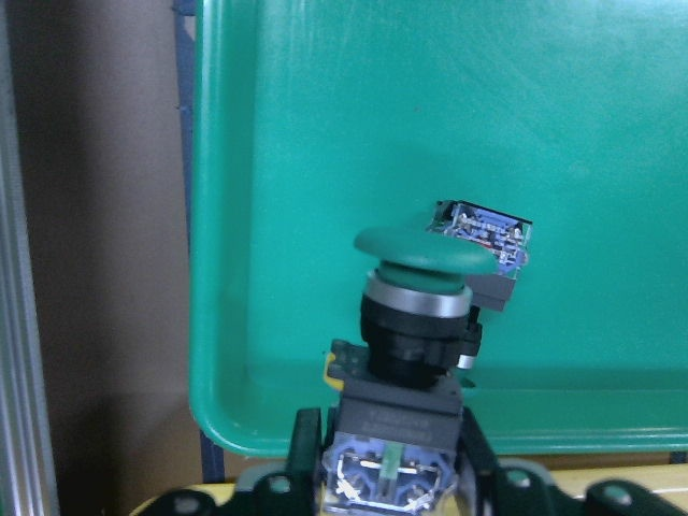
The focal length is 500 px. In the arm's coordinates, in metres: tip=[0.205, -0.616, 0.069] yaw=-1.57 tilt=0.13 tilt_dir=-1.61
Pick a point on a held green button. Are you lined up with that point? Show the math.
Held green button: at (413, 321)
Going straight down, the gripper lands at: (383, 441)
Gap right in the image ≈ 0.003 m
Gap up in the image ≈ 0.045 m
Image right, in the arm's axes = (cos(yaw), sin(yaw)) = (cos(-1.57), sin(-1.57)) = (0.001, -1.000)
Image up, in the arm's axes = (-sin(yaw), cos(yaw)) = (1.000, 0.001)
Move = gap right · image right + gap up · image up = 0.003 · (0.001, -1.000) + 0.045 · (1.000, 0.001) = (0.045, -0.003) m
Target = tip + move = (0.205, -0.616) + (0.045, -0.003) = (0.250, -0.619) m
Length of the move = √(0.045² + (-0.003)²) = 0.045 m
Lined up (within 0.02 m)? 0.045 ≥ 0.02, so no
